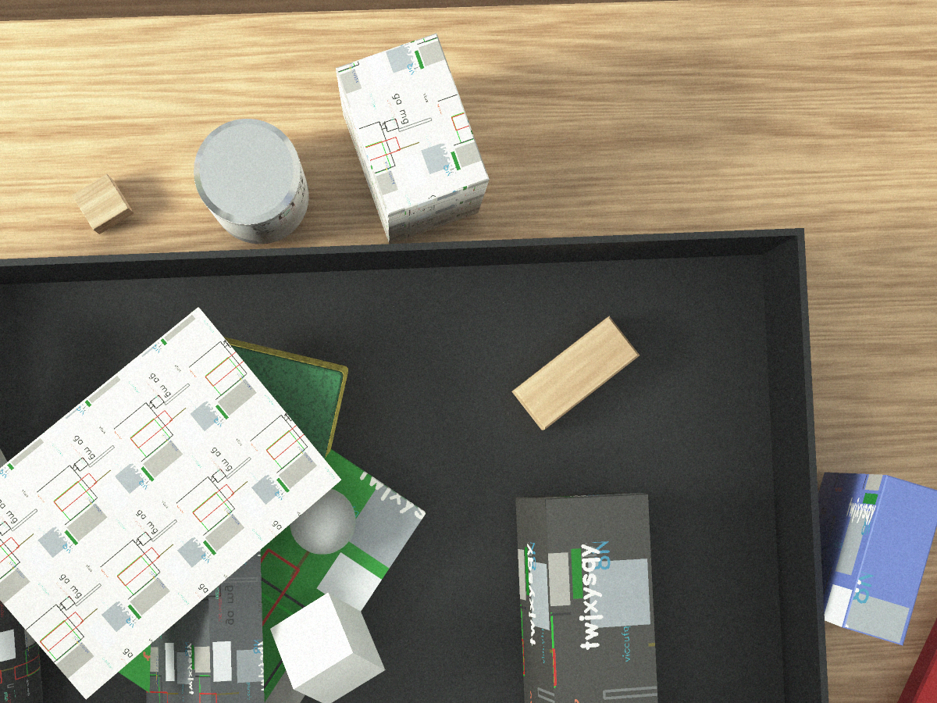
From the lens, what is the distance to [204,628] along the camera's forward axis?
46.77 inches

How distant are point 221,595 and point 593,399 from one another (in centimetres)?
28.9

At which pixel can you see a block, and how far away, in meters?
(575, 373), 1.275 meters

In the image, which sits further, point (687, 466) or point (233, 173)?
point (687, 466)

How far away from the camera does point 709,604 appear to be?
1.30 m

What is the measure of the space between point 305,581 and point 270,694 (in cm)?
7.6

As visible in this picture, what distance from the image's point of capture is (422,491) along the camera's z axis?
4.253ft

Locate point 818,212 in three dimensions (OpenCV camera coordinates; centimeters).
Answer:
(24.1, -9.6, 131.9)

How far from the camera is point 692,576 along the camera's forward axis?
1300mm

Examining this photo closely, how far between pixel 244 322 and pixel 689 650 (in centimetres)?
37.4

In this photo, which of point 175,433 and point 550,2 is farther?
point 550,2

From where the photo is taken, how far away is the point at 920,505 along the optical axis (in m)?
1.14

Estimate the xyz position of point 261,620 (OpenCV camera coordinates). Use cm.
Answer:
(-13.0, 16.9, 120.5)

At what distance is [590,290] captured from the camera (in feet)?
4.29

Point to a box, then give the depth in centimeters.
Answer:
[412,137], 114.7 centimeters

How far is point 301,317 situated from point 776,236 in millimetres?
326

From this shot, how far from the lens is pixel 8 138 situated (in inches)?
51.25

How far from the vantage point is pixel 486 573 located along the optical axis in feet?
4.25

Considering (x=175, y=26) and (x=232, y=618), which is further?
(x=175, y=26)
